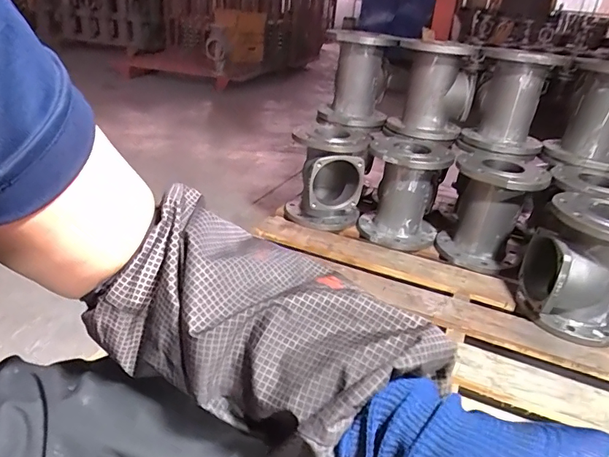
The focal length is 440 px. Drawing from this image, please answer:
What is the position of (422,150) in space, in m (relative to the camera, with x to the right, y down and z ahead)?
(0.296, -0.197, 1.114)

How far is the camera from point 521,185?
0.96 metres

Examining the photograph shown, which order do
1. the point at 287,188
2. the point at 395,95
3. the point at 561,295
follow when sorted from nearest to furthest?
the point at 561,295, the point at 287,188, the point at 395,95

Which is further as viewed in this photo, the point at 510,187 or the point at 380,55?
the point at 380,55

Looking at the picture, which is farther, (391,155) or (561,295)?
(391,155)

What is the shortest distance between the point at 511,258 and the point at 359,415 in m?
1.03

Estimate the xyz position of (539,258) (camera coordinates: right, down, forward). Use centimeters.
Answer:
(48.9, 6.1, 92.3)

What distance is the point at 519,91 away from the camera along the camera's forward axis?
1080 mm

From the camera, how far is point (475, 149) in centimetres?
116.2

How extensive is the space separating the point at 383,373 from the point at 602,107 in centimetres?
121.4

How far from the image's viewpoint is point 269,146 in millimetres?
2255

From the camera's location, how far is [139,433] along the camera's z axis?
0.28m

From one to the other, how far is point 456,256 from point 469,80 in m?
0.45

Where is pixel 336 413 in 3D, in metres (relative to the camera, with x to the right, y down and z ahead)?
(0.014, 0.083, 0.198)

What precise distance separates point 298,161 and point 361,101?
76.2 centimetres

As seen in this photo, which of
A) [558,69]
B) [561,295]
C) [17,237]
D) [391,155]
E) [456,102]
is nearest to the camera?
[17,237]

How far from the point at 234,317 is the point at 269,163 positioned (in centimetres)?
185.7

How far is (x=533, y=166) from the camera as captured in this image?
3.597 feet

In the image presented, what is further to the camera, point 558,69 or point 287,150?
point 558,69

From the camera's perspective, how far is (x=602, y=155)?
1.09 m

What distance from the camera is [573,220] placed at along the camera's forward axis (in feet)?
2.71

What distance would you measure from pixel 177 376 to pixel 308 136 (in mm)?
950

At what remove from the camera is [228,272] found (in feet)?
0.88
